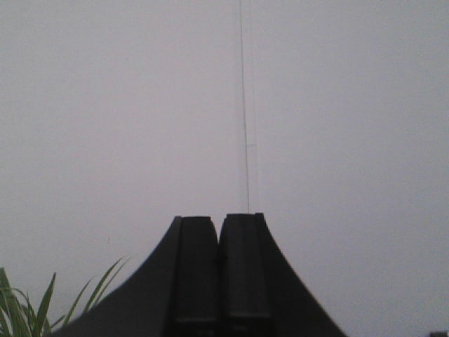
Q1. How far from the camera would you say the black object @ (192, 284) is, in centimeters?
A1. Approximately 8.5 centimetres.

